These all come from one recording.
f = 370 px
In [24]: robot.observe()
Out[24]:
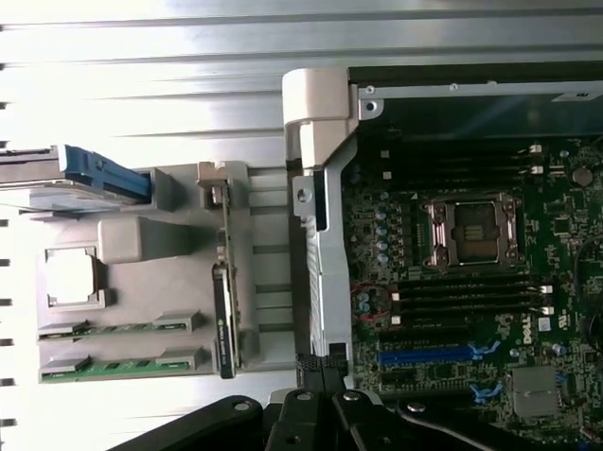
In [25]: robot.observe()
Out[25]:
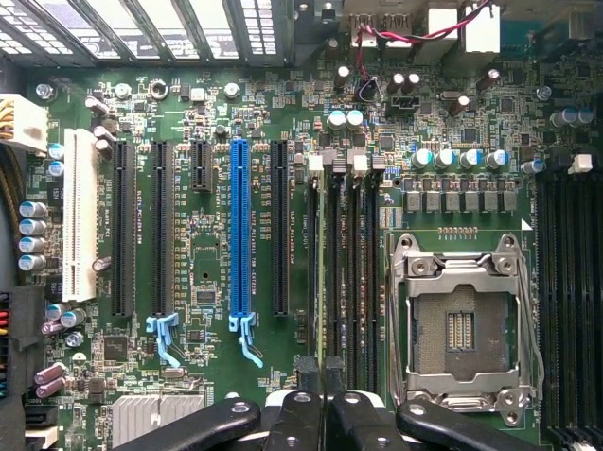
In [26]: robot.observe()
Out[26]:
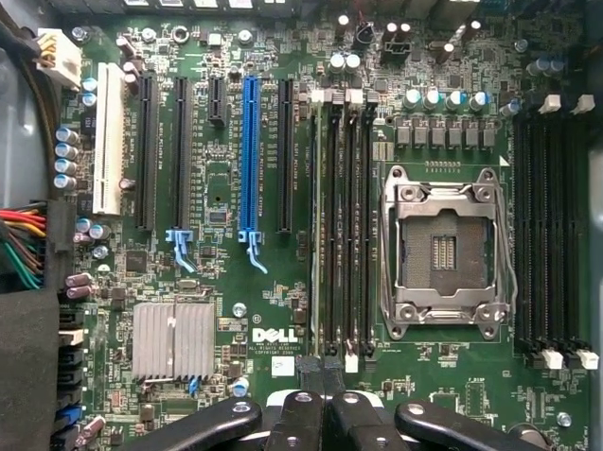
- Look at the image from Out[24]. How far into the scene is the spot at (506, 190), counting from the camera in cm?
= 36.5
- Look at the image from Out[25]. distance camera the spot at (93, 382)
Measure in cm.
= 19.3
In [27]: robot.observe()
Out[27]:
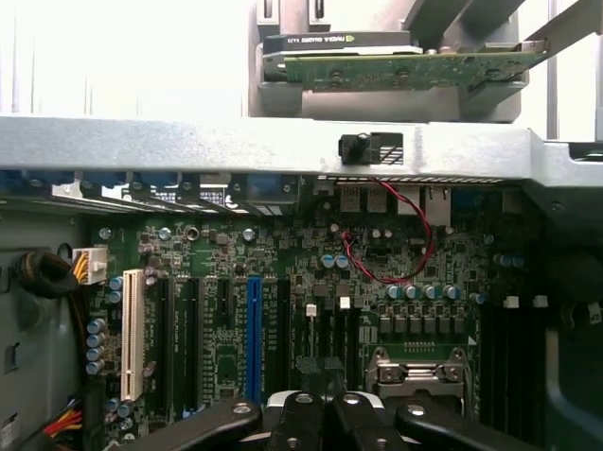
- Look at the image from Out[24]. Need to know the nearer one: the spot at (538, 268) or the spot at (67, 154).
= spot at (67, 154)
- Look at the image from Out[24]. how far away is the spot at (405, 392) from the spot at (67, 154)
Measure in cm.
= 34.6
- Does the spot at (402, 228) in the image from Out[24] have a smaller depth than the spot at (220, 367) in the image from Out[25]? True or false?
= false
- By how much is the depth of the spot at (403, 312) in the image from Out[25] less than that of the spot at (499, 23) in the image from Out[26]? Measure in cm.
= 3.6
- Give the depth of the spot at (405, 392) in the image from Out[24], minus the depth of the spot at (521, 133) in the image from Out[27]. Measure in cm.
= 24.5
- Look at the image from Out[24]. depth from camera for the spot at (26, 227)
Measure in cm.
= 37.3
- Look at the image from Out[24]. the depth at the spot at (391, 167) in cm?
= 36.4
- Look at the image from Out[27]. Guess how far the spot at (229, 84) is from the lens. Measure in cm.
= 27.9
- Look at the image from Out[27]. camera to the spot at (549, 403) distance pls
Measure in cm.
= 25.9
